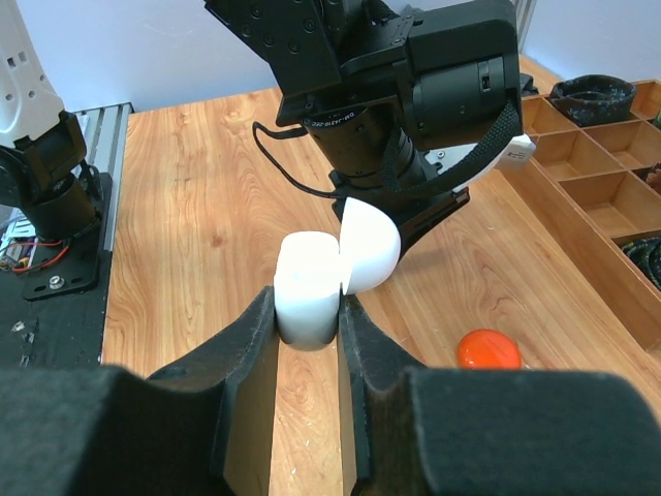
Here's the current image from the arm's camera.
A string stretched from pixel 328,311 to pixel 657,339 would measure 13.3 inches.
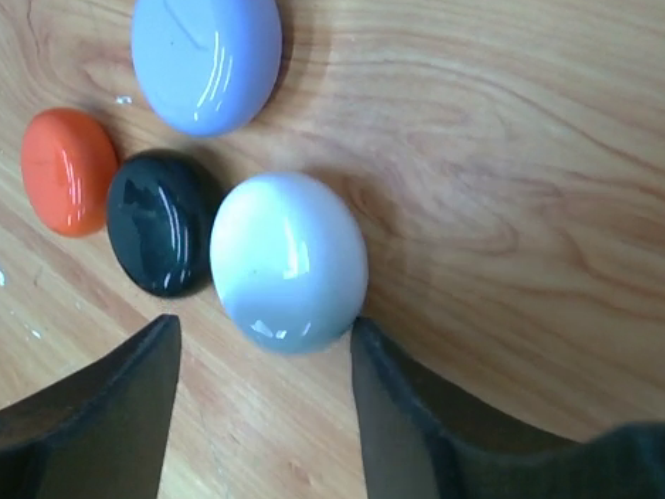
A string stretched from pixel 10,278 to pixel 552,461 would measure 12.0 inches.
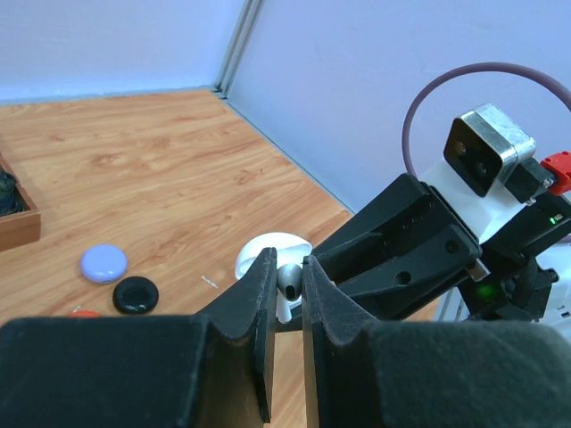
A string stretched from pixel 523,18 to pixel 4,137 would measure 31.9 inches.
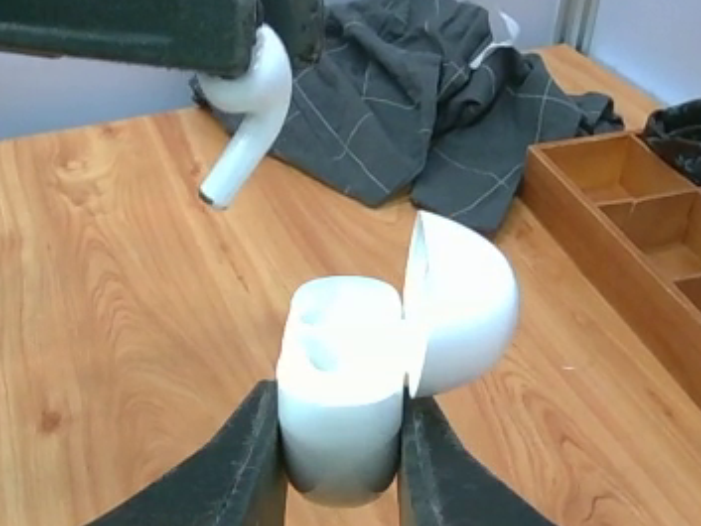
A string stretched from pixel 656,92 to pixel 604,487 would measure 21.1 inches.
